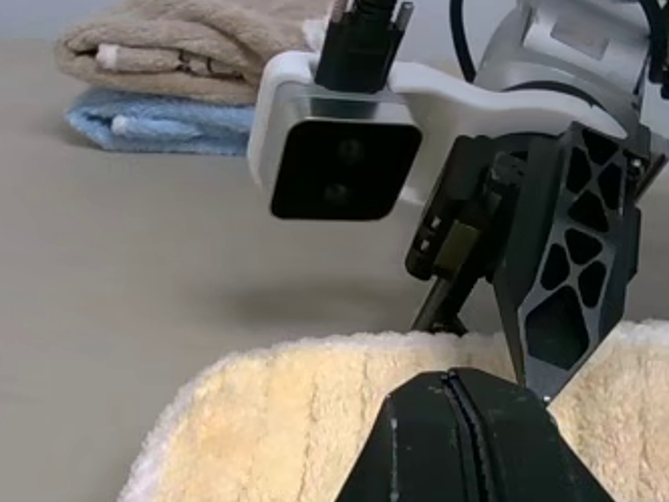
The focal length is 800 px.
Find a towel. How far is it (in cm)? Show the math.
Position in the image: (119, 121)
Opposite edges: (156, 151), (162, 97)
Apparent size = √((162 - 156)² + (151 - 97)²) = 54 px
Real size ≈ 3.2 cm
Depth = focal length × real size / apparent size = 800 × 3.2 / 54 = 47.4 cm
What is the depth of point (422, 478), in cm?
7.0
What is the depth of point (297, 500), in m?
0.188
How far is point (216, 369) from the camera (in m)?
0.228
